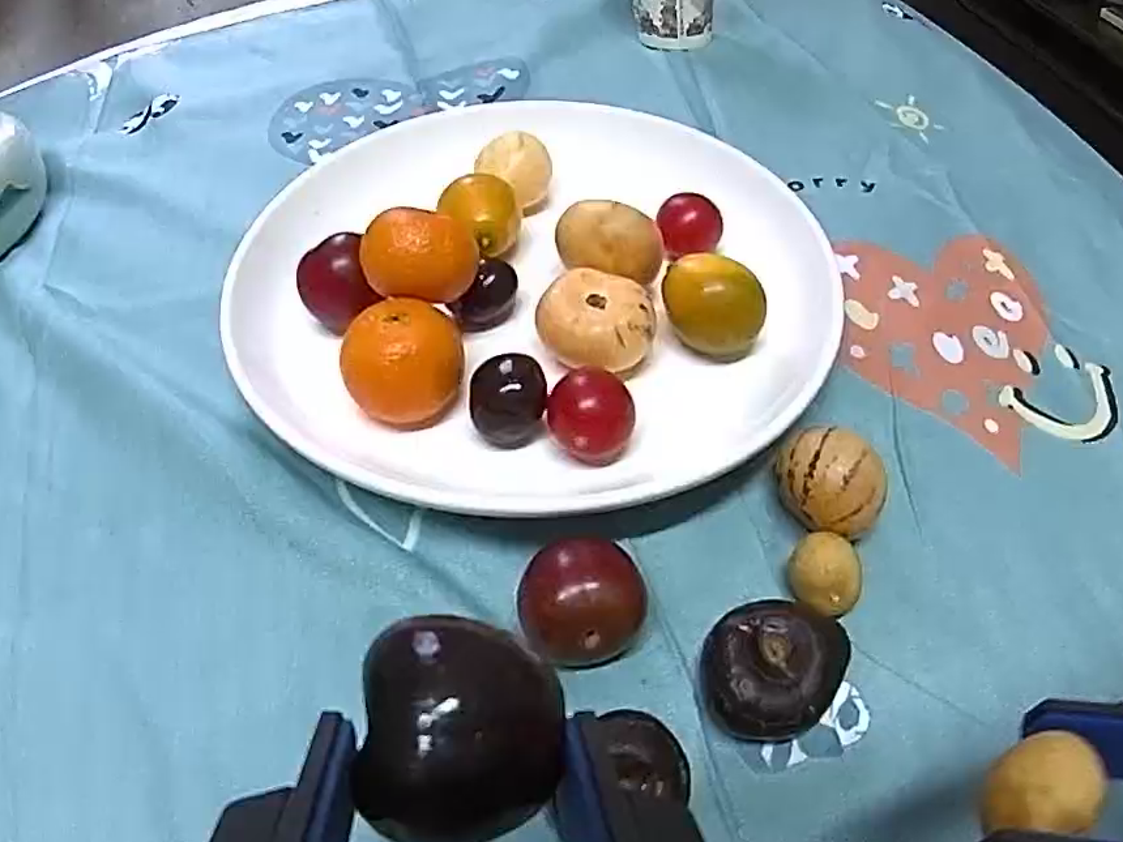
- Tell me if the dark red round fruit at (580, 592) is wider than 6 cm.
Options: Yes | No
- No
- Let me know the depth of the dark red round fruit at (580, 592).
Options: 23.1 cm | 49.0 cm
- 23.1 cm
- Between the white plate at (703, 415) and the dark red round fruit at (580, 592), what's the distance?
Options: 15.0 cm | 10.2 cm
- 10.2 cm
